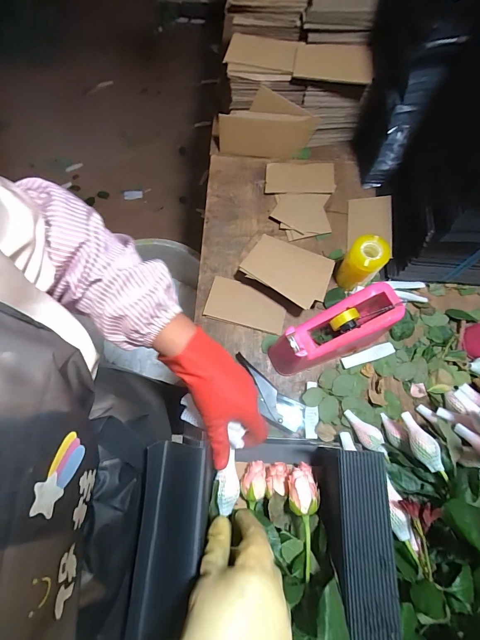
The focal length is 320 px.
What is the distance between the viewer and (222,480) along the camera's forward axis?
39.2cm

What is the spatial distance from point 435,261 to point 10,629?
63.0cm

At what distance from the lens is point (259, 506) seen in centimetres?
40.0

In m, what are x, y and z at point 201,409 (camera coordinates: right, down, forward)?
(-0.046, 0.106, 0.378)

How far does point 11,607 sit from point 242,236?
22.77 inches

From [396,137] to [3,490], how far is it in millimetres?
685

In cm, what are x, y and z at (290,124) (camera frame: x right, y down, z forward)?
(10.0, -38.7, 63.5)

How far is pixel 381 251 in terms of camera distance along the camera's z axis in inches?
20.11

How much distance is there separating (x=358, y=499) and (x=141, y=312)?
0.968ft

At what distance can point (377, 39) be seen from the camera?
56.3 cm

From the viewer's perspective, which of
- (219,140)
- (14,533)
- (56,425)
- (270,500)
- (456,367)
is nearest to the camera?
(14,533)

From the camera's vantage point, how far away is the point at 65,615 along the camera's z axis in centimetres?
20.3

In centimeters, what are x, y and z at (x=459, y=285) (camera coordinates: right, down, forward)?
(40.6, -6.4, 59.2)

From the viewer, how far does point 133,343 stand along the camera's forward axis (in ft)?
1.213

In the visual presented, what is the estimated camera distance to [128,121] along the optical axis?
6.221 ft

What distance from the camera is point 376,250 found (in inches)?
20.20

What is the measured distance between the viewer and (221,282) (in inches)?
23.46

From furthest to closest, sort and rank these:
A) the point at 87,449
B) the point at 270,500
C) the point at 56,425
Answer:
the point at 270,500 > the point at 87,449 > the point at 56,425

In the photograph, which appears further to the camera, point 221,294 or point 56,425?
point 221,294

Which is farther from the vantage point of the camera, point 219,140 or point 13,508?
point 219,140

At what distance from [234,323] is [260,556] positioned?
1.175ft

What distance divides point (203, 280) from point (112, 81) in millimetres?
2040
